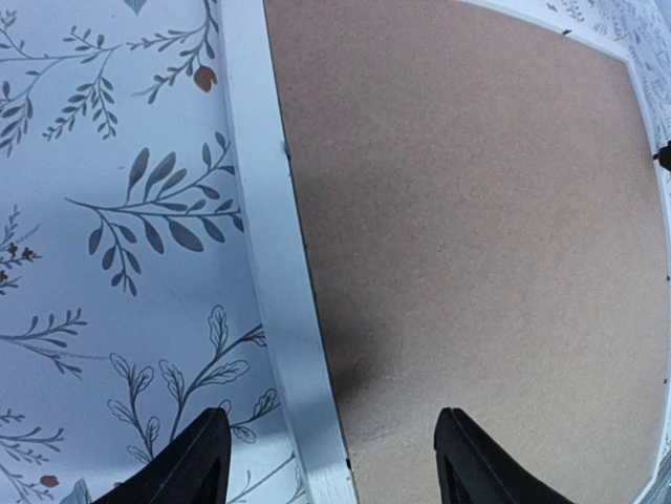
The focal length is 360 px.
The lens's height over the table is 11.4 centimetres.
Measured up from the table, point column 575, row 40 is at 0.0 centimetres.
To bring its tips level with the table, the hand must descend 2.2 centimetres.
